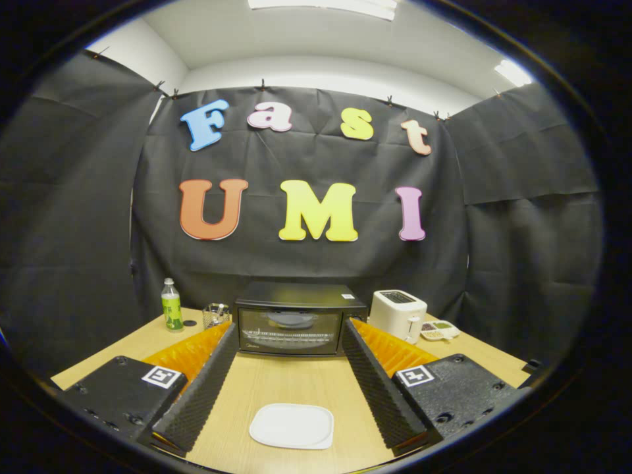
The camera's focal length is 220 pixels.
Input: Relative to the camera, is the white toaster seen at 397,315 nearer than the table seen at 286,378? Return a boolean.
Output: false
Input: Distance between the green bottle seen at 170,305 and the oven seen at 295,319 please
[mm]
Output: The actual distance between the green bottle seen at 170,305 and the oven seen at 295,319 is close to 398mm.
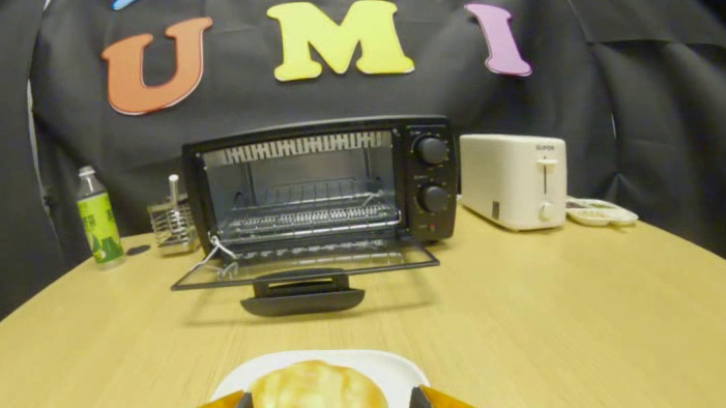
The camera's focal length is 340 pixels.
Input: Distance between the black toaster oven seen at 323,186 and the surface at 505,214 please
[mm]
Output: The actual distance between the black toaster oven seen at 323,186 and the surface at 505,214 is close to 322mm.
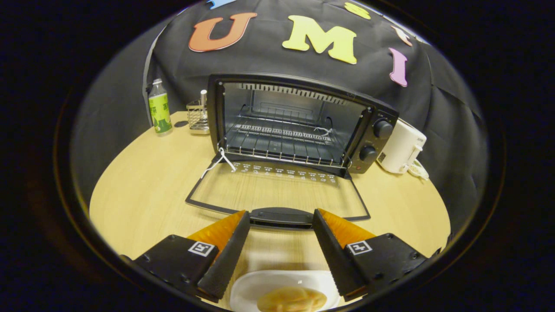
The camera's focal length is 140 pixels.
Input: Distance between the surface at 233,95 and the door handle seen at 281,216 please
[mm]
Output: The actual distance between the surface at 233,95 and the door handle seen at 281,216 is close to 250mm.
